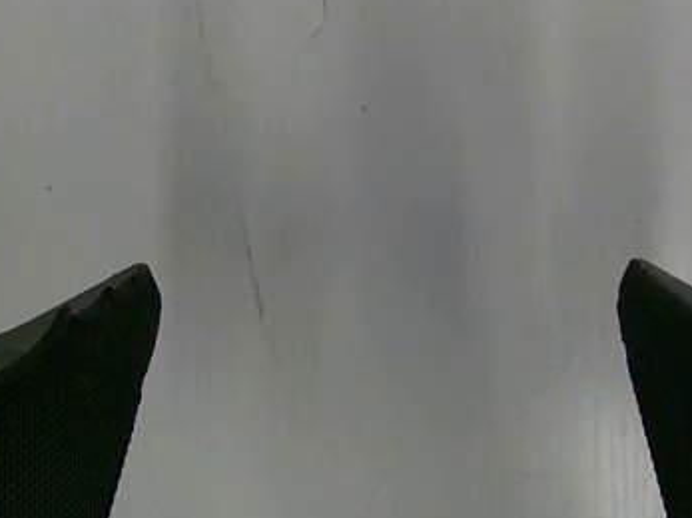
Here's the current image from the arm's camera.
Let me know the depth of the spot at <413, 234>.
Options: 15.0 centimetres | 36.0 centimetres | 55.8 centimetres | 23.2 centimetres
23.2 centimetres
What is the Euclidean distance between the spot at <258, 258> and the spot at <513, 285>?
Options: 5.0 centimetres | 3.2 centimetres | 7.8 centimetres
7.8 centimetres
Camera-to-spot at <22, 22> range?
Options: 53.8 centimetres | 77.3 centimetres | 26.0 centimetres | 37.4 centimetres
26.0 centimetres
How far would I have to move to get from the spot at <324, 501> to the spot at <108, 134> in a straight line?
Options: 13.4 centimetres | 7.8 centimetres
13.4 centimetres
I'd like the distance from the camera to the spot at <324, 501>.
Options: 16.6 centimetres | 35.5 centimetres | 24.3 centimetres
24.3 centimetres
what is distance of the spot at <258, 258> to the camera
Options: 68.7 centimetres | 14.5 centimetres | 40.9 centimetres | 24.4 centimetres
24.4 centimetres
